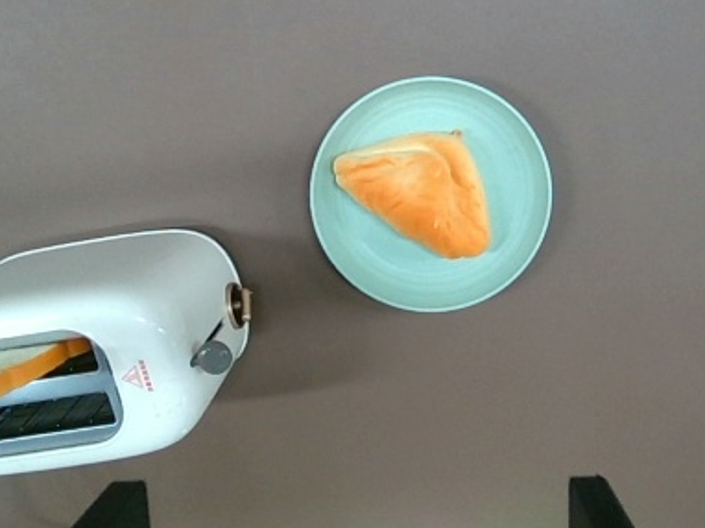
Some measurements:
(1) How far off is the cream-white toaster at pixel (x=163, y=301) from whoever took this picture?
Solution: Roughly 509 mm.
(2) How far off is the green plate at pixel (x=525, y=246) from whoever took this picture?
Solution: Roughly 596 mm.
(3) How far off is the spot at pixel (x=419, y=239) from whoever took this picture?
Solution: Roughly 582 mm.
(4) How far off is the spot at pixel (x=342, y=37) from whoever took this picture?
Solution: Roughly 571 mm.
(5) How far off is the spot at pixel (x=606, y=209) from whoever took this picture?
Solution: Roughly 593 mm.
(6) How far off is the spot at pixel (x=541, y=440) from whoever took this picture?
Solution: Roughly 670 mm.
